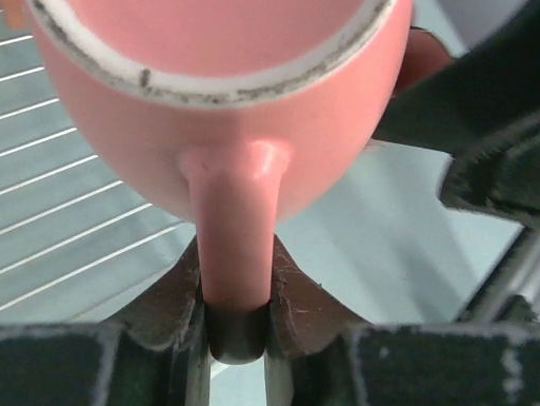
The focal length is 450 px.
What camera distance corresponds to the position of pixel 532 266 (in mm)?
591

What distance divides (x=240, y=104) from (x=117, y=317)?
42mm

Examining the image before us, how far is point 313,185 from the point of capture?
8.8cm

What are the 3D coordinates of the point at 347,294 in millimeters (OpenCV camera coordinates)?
(76, 90, 455)

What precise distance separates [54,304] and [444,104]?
0.965 feet

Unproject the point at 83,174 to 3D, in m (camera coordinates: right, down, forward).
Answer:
(-0.148, -0.023, 0.350)

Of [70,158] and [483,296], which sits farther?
[483,296]

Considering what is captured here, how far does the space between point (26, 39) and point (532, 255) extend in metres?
0.62

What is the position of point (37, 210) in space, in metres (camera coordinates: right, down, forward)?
(-0.175, 0.006, 0.331)

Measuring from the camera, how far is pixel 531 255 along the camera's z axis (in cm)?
59.4

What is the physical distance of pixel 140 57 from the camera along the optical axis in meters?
0.06

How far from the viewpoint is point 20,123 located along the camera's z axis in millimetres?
332

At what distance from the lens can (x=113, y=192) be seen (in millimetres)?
360

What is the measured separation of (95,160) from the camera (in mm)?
355

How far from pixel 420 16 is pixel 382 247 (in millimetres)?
296

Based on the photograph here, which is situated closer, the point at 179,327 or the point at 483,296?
the point at 179,327

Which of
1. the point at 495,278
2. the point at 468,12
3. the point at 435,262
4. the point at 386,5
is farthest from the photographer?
the point at 468,12

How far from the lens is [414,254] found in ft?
1.65

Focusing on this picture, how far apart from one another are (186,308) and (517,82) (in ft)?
0.61

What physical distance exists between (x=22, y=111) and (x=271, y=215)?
0.33 m

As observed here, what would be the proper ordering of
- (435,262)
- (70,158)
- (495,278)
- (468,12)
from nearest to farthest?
(70,158) → (435,262) → (495,278) → (468,12)

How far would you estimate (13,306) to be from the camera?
31.7 cm

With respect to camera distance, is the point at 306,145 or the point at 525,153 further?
the point at 525,153
